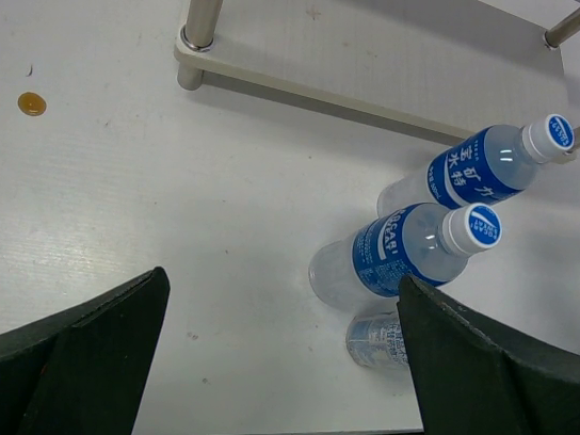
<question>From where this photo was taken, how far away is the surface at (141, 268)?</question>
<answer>around 37.4 centimeters</answer>
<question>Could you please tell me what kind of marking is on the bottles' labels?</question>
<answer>White lettering on blue</answer>
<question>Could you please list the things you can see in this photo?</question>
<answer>There are two labelled plastic bottles, a clear container partly hidden by a dark gripper, and a pale shelf with metal posts, all on a light surface.</answer>
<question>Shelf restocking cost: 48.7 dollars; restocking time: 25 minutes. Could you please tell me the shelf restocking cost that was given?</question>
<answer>The shelf restocking cost given is 48.7 dollars.</answer>
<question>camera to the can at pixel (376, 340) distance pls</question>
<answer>around 36.8 centimeters</answer>
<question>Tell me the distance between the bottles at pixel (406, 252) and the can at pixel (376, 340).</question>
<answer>around 12.2 centimeters</answer>
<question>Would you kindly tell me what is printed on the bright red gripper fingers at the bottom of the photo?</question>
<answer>The gripper fingers are actually black rather than bright red, and no print is visible on them.</answer>
